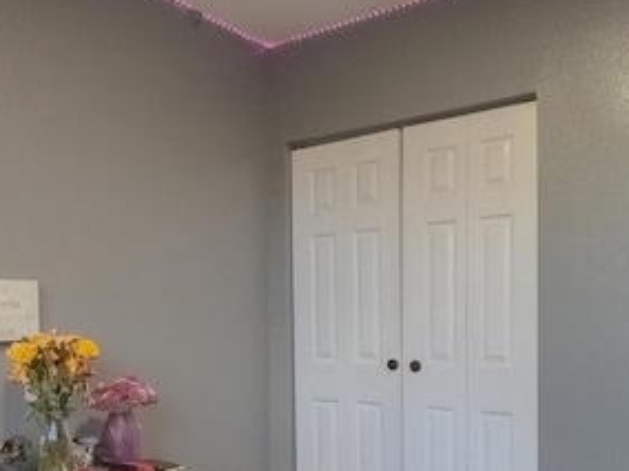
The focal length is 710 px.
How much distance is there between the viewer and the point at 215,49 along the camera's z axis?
3469 millimetres

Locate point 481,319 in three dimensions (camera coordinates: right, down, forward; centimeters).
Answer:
(71, 36, 300)

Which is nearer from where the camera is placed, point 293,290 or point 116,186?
point 116,186

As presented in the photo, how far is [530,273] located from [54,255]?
1.86m

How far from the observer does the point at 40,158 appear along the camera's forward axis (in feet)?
8.73

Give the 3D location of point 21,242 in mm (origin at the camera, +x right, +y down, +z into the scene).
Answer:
(-1054, 30, 2550)

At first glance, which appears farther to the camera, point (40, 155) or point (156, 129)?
point (156, 129)

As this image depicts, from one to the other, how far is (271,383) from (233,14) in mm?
1778

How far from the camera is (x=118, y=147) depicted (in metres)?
2.96

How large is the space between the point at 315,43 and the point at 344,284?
1.19 m

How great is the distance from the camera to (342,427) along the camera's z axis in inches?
133

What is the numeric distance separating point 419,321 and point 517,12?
1334 millimetres

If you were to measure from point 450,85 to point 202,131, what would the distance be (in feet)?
3.72

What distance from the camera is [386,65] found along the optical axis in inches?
132

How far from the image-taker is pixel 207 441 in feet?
10.5

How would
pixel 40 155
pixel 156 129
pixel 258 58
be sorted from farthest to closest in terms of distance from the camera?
pixel 258 58, pixel 156 129, pixel 40 155

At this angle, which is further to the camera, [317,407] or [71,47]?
[317,407]

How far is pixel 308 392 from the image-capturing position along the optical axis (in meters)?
3.51

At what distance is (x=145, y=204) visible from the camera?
3.05 m

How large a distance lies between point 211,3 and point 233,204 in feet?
2.95

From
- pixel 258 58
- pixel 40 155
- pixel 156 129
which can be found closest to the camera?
pixel 40 155

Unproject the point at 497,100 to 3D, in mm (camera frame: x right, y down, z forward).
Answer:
(748, -542, 3013)

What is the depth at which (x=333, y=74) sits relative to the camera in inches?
138
